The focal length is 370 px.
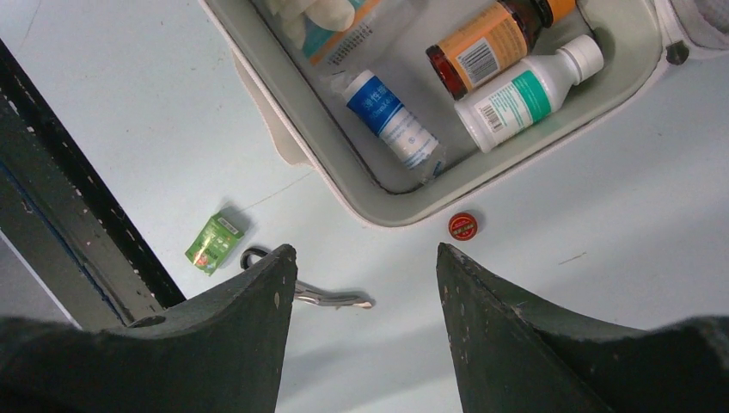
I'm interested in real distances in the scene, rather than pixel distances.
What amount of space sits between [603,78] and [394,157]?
0.542ft

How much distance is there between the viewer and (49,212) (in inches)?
16.05

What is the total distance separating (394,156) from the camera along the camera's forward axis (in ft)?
1.076

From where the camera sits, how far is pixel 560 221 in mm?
331

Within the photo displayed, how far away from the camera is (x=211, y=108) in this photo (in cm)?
34.8

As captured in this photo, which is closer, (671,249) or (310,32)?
(310,32)

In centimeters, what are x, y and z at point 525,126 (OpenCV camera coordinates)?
(11.7, -6.0, 27.3)

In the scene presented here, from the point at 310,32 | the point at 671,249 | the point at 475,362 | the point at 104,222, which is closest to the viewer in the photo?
the point at 475,362

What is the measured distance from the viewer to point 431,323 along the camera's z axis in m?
0.384

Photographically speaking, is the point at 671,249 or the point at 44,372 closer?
the point at 44,372

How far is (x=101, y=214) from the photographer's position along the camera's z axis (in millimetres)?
406

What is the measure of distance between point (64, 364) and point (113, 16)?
1.329ft

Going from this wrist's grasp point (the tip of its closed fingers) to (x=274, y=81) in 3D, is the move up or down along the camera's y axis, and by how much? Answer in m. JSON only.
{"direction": "up", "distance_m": 0.105}

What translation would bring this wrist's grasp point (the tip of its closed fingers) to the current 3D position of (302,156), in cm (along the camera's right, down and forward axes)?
(-5.0, -5.7, 13.6)

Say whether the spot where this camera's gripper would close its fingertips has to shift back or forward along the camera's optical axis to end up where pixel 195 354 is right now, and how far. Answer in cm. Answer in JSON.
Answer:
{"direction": "back", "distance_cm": 8.8}

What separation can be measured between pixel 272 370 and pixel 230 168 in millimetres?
290

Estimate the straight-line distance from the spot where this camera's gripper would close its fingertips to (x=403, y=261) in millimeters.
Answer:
223

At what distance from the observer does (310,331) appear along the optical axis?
41.0 centimetres

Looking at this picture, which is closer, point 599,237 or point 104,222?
point 599,237

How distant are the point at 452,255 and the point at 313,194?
0.251 metres

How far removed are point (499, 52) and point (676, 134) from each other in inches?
6.76

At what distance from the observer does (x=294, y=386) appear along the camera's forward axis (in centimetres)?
43.9

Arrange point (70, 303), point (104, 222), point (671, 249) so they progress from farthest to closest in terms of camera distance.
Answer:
point (70, 303) > point (104, 222) > point (671, 249)

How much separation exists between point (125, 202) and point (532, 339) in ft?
1.443

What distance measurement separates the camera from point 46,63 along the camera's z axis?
14.13 inches

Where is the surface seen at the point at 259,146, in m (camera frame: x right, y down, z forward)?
(-0.103, -0.059, 0.353)

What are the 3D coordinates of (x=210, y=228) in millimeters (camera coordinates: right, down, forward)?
(-157, 20, 369)
